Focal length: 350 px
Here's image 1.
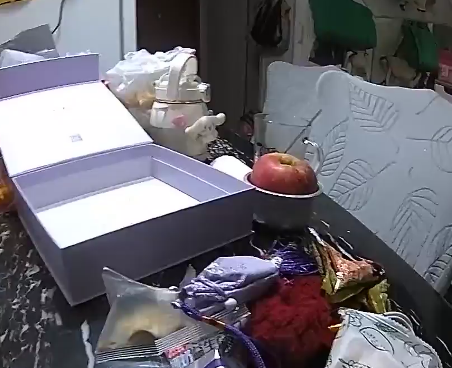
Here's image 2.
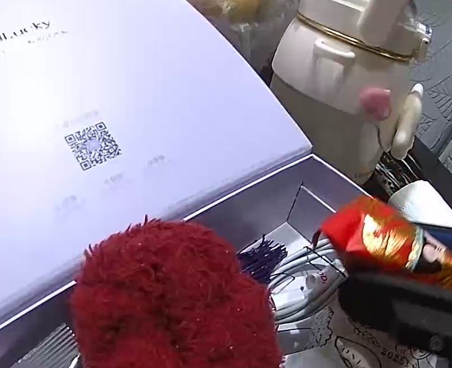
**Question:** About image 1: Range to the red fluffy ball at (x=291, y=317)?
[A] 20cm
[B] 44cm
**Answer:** [A]

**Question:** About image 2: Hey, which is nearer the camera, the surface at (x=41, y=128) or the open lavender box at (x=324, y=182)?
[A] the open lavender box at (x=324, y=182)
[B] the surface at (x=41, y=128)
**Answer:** [B]

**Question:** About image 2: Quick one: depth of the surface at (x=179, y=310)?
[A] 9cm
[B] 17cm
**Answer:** [A]

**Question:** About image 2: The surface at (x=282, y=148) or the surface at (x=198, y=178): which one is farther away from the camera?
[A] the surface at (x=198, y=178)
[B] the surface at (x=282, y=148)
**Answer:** [B]

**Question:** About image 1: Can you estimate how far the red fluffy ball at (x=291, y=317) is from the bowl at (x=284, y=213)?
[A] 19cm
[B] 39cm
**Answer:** [A]

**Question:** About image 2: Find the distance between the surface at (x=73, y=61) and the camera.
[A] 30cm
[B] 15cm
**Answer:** [B]

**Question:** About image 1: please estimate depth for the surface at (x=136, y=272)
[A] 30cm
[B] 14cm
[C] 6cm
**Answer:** [A]

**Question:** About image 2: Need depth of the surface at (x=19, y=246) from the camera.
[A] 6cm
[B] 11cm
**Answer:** [B]

